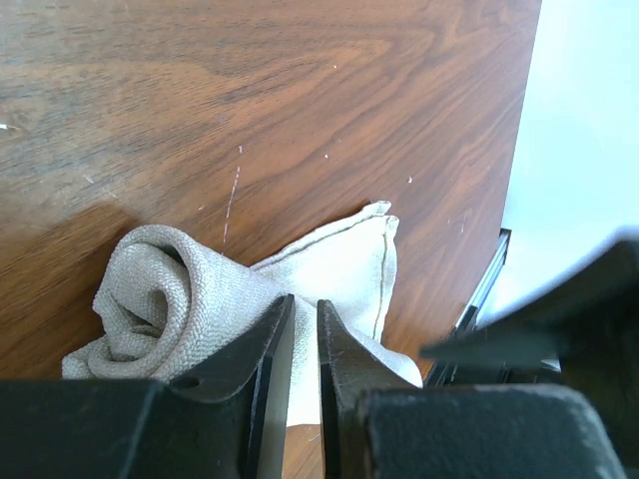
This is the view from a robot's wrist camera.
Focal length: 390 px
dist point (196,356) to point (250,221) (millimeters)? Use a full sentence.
Measured point to point, point (196,356) and point (250,221) are 60 mm apart.
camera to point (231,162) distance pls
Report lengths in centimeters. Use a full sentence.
The distance between the lens and point (231,162) is 13.2 cm.
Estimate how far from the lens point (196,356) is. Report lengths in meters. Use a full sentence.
Measured from the camera, point (196,356) is 0.100 m away.
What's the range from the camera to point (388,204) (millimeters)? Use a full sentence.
In camera coordinates, point (388,204) has a depth of 238 mm.
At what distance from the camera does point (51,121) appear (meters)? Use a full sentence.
Looking through the camera, point (51,121) is about 0.086 m away.
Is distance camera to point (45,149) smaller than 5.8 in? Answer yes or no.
yes
